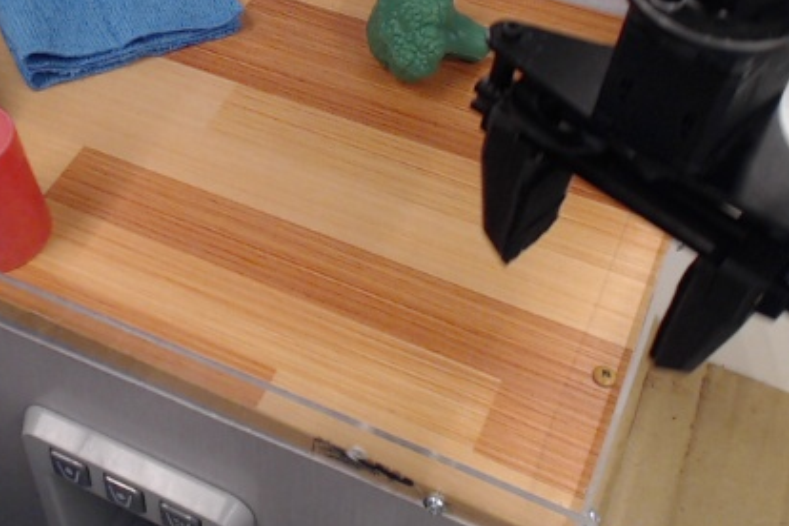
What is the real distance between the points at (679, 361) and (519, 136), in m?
0.071
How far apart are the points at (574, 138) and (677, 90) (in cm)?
4.7
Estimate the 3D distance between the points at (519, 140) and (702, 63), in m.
0.060
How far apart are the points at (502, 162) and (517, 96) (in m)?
0.019
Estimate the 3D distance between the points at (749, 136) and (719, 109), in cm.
3.2
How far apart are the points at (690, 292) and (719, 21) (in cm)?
7.7
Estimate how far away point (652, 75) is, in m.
0.264
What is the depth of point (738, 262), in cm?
27.3
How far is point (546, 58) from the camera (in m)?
0.299
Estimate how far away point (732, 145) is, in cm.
27.9
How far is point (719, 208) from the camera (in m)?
0.289
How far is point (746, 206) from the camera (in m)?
0.265
